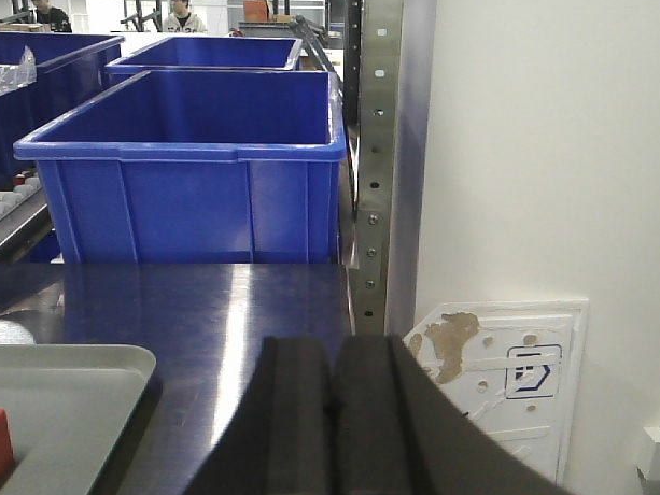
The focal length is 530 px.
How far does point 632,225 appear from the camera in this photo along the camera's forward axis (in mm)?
843

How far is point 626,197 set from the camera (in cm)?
82.6

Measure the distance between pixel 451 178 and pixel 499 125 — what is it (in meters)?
0.101

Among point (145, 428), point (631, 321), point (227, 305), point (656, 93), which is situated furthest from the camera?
point (631, 321)

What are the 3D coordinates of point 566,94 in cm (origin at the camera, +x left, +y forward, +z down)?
(-33.9, 76.2, -22.0)

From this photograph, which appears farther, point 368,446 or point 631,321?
point 631,321

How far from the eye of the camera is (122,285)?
21.96 inches

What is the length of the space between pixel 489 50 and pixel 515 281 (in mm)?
362

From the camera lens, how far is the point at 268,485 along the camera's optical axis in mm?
73

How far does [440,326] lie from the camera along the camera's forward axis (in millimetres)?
878

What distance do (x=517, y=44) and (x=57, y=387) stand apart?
68.7 centimetres

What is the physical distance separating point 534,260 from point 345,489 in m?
0.848

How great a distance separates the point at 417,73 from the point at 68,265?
1.782 feet

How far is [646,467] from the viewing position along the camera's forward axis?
1000 millimetres

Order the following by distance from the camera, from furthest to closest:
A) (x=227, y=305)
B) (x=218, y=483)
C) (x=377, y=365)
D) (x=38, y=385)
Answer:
(x=227, y=305)
(x=38, y=385)
(x=377, y=365)
(x=218, y=483)

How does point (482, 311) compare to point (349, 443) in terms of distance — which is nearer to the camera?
point (349, 443)

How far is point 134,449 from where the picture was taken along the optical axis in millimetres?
338

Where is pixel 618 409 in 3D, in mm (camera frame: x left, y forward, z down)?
(-515, 969, 289)

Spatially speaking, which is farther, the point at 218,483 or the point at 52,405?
the point at 52,405

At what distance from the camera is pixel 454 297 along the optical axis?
2.843 ft

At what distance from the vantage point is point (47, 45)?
132.0cm

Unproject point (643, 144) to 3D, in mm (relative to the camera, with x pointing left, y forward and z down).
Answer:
(-466, 794, -154)
